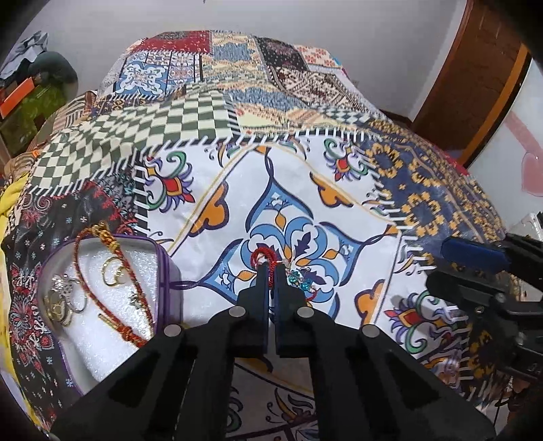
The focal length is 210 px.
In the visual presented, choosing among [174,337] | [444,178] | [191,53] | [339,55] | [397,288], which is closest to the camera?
[174,337]

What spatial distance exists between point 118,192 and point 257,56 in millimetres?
551

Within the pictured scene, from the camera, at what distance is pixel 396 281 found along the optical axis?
0.131m

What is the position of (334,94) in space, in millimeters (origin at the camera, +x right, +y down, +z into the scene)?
(161, -326, 459)

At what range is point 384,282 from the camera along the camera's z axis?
0.438 ft

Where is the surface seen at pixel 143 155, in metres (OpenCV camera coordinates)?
(-0.101, -0.049, 0.135)

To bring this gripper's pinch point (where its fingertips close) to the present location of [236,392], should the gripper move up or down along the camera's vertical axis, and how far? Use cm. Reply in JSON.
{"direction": "down", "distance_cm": 6.1}

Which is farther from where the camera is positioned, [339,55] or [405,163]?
[339,55]

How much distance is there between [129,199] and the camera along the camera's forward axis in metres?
0.132

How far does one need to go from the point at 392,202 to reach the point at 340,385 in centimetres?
16.5

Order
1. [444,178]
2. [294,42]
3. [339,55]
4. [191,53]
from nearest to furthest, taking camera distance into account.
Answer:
1. [444,178]
2. [191,53]
3. [294,42]
4. [339,55]

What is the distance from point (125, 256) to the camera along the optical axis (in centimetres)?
8.6

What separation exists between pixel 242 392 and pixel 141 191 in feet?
0.494

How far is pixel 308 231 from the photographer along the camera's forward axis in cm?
14.6

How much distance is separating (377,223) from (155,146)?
19.1 centimetres

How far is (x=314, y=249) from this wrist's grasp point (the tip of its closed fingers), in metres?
0.035

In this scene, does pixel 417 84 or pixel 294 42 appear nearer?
pixel 294 42

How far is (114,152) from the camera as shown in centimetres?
13.9

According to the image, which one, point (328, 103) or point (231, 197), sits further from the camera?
point (328, 103)

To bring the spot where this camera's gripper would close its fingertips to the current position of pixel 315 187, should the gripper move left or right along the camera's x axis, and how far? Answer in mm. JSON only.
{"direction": "right", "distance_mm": 33}

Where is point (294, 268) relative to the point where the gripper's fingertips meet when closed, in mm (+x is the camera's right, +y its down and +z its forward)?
(15, -2, 6)

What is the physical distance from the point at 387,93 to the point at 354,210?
2.004 metres

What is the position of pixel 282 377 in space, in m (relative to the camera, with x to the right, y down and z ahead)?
(0.006, 0.091, 0.094)

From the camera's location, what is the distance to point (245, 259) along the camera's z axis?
0.133 m

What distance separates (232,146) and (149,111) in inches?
4.55

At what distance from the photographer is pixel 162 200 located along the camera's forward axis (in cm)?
13.4

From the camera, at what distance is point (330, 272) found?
0.452ft
